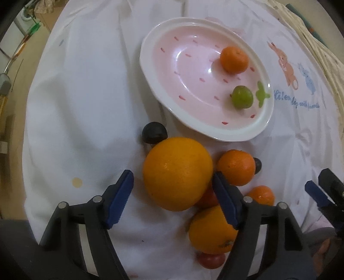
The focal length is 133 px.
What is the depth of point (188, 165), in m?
0.092
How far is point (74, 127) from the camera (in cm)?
9.9
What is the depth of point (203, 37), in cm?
16.4
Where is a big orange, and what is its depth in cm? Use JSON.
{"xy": [177, 173], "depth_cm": 8.9}
